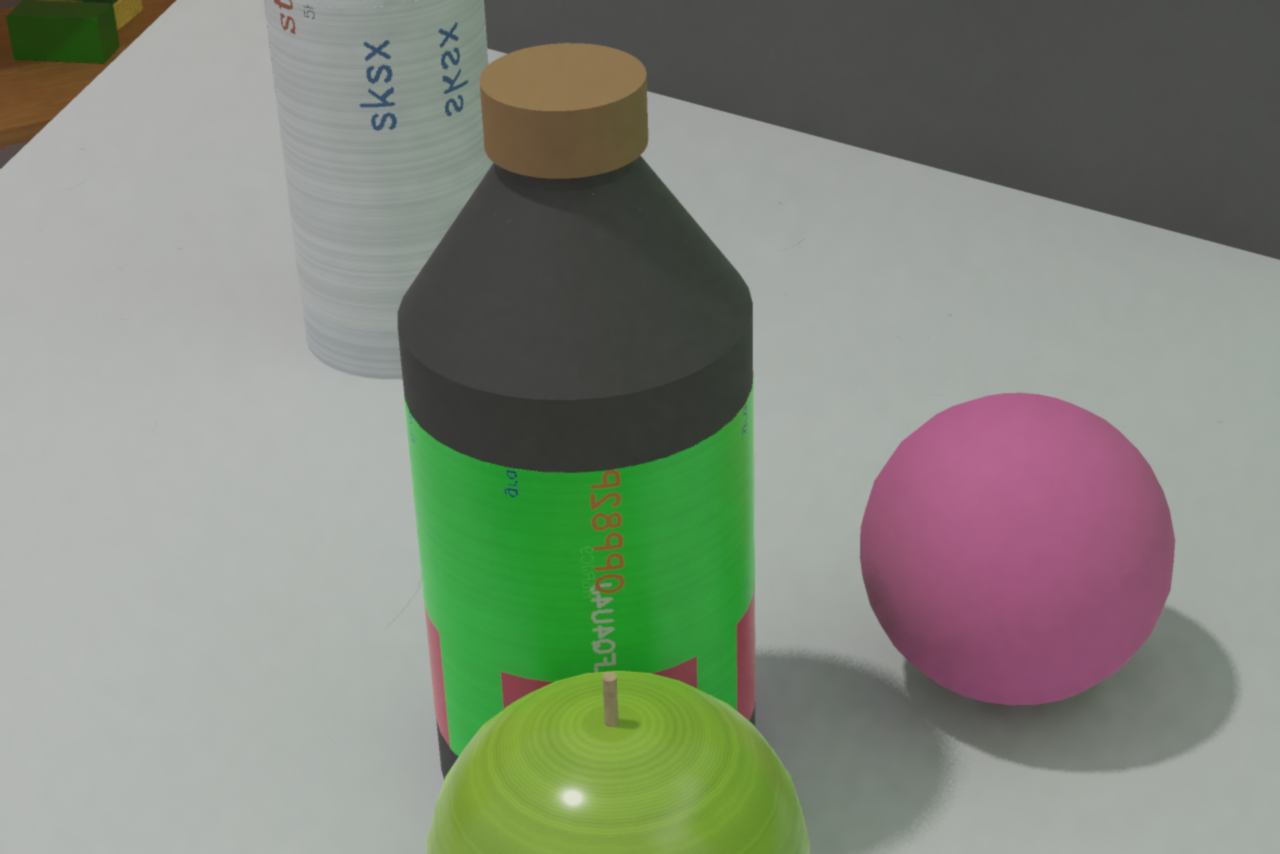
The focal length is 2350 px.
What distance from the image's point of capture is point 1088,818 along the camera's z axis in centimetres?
48.0

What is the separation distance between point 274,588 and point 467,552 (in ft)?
0.413

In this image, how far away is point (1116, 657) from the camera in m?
0.486

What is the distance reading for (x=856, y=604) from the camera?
544 millimetres

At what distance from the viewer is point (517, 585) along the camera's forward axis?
1.449 ft

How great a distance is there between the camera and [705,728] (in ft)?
1.355

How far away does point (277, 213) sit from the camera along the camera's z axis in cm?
72.4

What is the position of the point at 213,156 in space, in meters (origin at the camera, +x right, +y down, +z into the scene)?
(-0.138, -0.088, 0.760)

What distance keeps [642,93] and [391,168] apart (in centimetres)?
19.7

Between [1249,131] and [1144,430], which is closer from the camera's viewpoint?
[1144,430]

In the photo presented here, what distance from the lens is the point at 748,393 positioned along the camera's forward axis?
44.6cm

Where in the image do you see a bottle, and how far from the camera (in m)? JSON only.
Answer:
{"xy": [578, 410], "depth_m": 0.419}

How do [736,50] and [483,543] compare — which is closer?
[483,543]

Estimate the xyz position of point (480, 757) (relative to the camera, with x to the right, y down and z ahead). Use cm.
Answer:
(-2.8, 5.8, 41.5)

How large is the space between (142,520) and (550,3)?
0.290m

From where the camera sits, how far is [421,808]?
19.25 inches

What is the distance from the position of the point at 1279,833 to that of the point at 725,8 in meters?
0.371

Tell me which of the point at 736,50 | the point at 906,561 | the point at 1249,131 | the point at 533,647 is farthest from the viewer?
the point at 736,50
